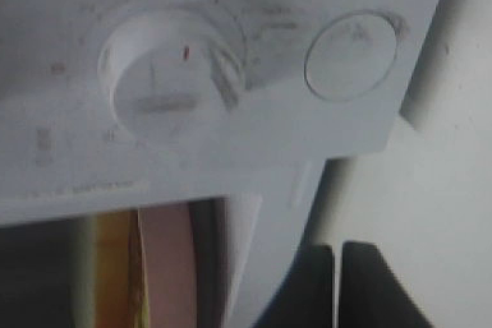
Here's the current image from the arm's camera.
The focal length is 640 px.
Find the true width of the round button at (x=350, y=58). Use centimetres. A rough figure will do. 3
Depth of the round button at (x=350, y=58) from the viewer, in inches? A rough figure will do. 8
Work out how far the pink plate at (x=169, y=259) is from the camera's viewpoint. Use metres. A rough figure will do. 0.32
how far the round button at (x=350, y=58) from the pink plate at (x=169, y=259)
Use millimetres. 166
